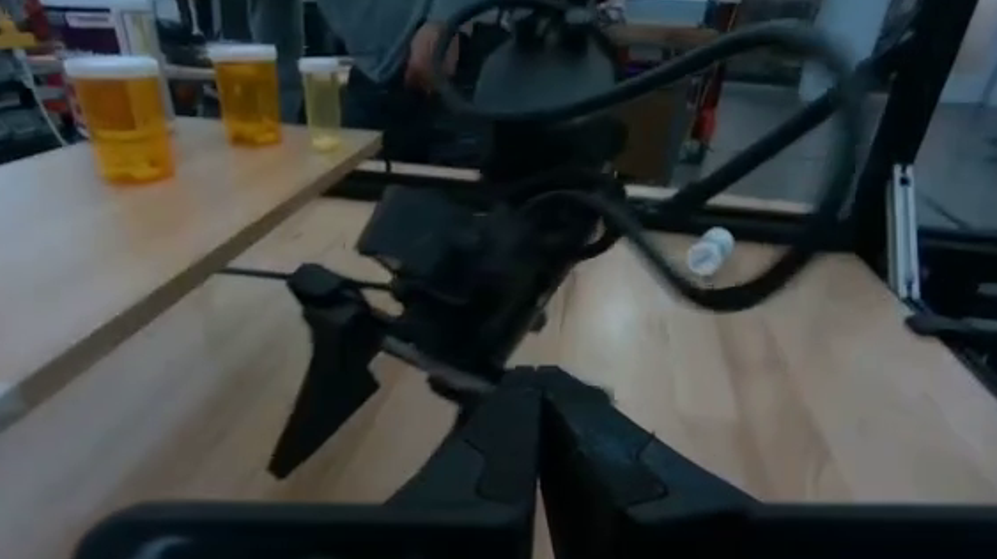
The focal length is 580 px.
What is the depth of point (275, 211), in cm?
31.2
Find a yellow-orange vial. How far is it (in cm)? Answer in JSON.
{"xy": [115, 80], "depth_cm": 30.7}
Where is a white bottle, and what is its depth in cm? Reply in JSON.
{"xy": [94, 4], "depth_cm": 37.1}
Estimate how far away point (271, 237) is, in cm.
64.6
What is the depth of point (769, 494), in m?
0.343
